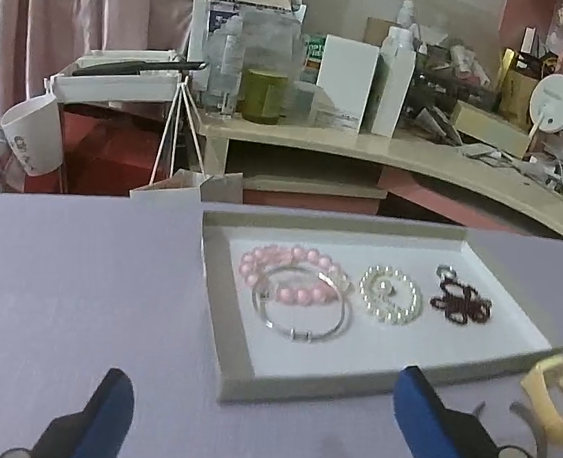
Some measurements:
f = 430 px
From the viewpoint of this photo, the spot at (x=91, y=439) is 3.0 inches away.
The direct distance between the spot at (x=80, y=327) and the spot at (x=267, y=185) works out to 22.0 inches.
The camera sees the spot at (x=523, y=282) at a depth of 17.0 inches.
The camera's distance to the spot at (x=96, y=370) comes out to 9.2 inches.
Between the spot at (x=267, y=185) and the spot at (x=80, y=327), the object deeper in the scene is the spot at (x=267, y=185).
